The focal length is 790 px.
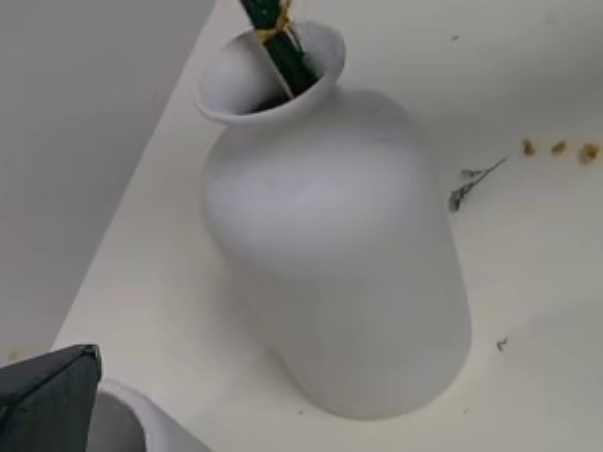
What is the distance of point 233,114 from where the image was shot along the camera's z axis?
0.714ft

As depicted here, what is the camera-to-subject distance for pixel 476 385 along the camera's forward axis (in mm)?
295

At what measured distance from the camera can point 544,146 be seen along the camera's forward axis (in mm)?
371

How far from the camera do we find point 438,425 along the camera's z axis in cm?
28.9

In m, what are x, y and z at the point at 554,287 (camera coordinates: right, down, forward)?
(0.101, 0.025, 0.315)

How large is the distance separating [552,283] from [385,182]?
0.12 metres

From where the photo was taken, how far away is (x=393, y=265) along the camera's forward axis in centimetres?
24.6

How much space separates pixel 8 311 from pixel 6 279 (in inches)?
1.02

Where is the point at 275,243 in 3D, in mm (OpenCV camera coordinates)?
(-8, 6, 234)

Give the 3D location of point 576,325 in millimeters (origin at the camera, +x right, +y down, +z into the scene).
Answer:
(105, 39, 299)

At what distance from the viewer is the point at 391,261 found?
0.24m

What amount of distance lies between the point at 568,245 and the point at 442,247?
8.4 cm

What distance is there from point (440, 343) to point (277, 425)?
0.08 metres

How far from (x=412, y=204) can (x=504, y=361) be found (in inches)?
3.59

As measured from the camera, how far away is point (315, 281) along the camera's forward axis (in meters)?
0.24

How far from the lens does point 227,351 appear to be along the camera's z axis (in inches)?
13.60

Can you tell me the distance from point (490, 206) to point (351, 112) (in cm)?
14.4

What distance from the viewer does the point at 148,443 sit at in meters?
0.15
